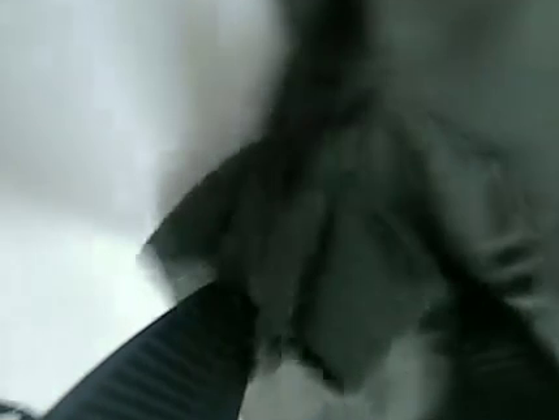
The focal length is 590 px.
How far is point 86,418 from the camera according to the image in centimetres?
8.6

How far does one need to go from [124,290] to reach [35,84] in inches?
1.68

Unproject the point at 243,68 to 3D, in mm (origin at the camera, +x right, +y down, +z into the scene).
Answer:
(-5, -19, 80)

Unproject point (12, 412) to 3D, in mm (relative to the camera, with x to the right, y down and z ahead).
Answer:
(-67, 51, 153)

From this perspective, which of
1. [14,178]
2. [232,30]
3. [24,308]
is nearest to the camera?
[232,30]

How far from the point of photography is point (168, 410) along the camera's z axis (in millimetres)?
88

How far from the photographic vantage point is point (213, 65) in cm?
8.1

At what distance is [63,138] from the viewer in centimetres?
9.5

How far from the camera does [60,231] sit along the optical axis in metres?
0.109

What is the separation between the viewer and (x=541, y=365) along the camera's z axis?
0.094m

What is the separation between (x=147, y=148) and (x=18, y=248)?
3.9 centimetres

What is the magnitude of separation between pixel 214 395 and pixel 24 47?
59 mm

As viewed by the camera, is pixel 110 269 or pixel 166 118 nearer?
pixel 166 118

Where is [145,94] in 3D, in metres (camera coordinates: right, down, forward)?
(-0.019, -0.017, 0.086)

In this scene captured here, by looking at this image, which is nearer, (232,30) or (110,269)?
(232,30)

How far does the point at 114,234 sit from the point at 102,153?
17mm

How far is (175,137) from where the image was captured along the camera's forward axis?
0.090 metres

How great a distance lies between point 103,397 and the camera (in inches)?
3.52

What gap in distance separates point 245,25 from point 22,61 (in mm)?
35

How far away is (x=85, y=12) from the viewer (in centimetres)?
8.0

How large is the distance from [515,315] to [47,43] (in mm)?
91

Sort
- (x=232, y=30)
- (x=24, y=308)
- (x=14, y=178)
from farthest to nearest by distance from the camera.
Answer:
(x=24, y=308)
(x=14, y=178)
(x=232, y=30)

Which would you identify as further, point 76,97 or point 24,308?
point 24,308
